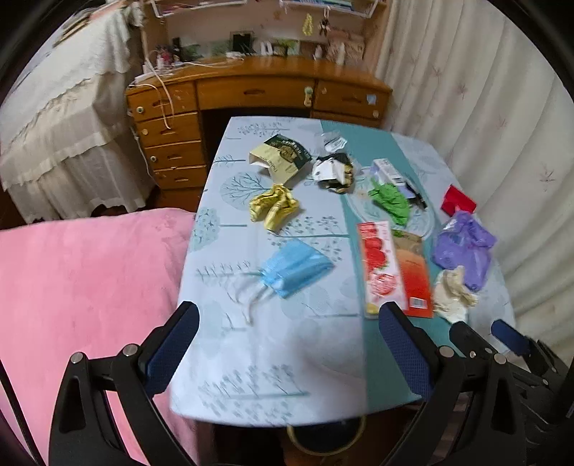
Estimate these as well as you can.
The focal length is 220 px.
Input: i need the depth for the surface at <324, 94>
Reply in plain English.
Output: In camera coordinates, the surface at <324, 94> has a depth of 30.0 inches.
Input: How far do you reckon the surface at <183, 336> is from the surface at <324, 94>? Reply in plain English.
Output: The surface at <324, 94> lies at a distance from the surface at <183, 336> of about 38.0 inches.
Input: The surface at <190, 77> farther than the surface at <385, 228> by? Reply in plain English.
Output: Seen from the camera, the surface at <190, 77> lies further off than the surface at <385, 228> by about 13.5 inches.
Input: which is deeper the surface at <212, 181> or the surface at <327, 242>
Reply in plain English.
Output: Of the surface at <212, 181> and the surface at <327, 242>, the more distant from the viewpoint is the surface at <212, 181>.
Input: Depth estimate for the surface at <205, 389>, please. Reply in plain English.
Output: Measured from the camera, the surface at <205, 389> is 8.2 inches away.
